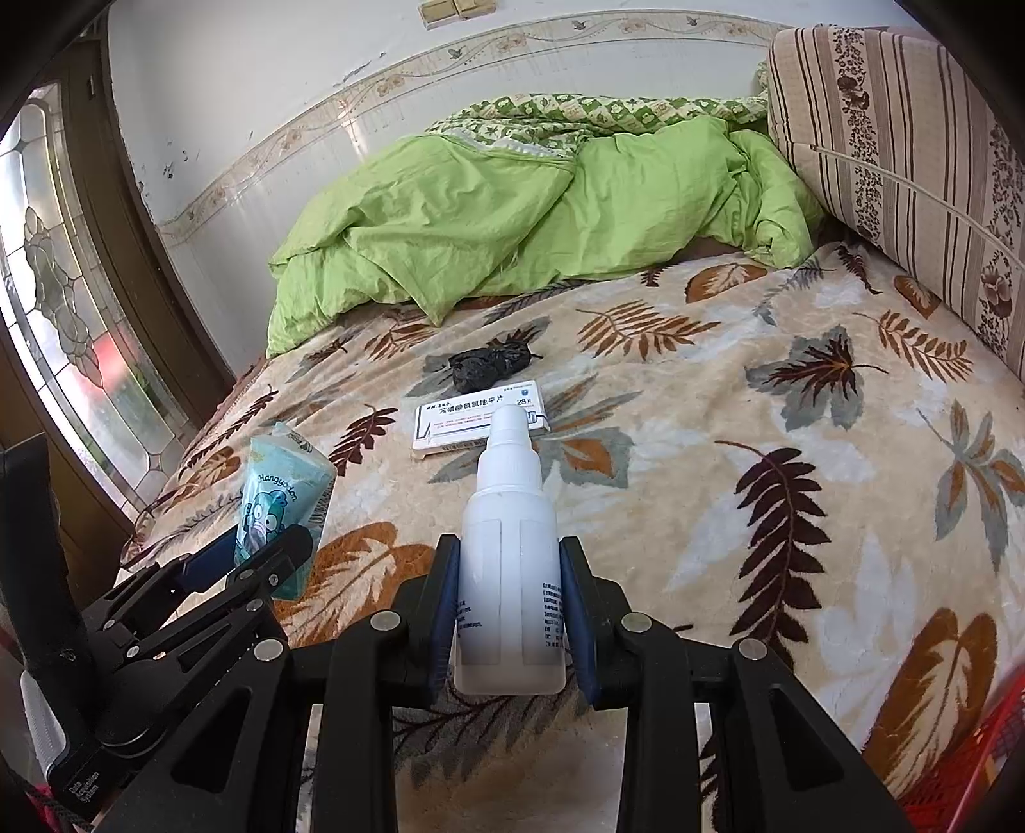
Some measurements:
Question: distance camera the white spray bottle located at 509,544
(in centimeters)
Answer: Close to 10.5 centimeters.

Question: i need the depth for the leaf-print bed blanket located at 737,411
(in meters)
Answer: 0.263 meters or so.

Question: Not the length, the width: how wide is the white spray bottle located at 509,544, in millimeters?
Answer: Close to 28 millimeters.

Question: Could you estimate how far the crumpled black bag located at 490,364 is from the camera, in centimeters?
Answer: The depth is 38.3 centimeters.

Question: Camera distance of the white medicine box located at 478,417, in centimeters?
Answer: It's about 32.6 centimeters away.

